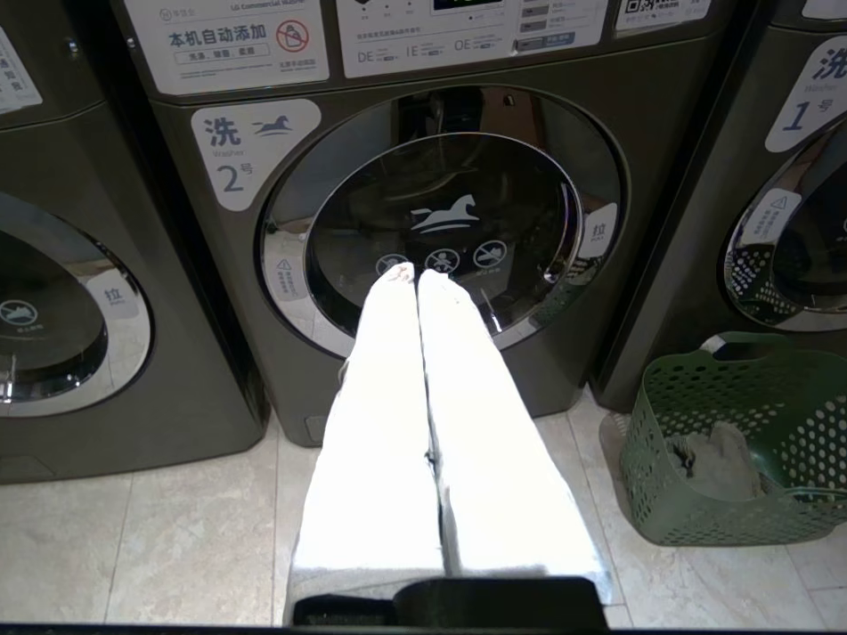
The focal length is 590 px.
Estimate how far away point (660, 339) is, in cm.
112.6
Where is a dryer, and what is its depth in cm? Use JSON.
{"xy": [3, 314], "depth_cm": 91.3}
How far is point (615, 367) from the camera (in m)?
1.237
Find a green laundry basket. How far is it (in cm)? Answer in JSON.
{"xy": [838, 461], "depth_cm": 107.0}
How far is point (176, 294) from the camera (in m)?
0.939
